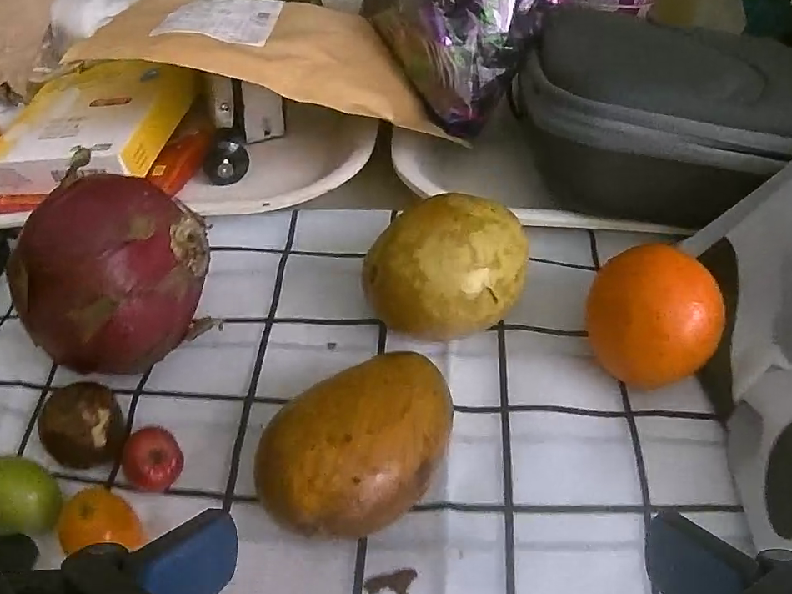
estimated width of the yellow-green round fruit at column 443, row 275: 5.7 cm
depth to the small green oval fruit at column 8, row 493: 16.8 cm
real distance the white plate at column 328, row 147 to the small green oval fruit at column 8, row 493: 23.0 cm
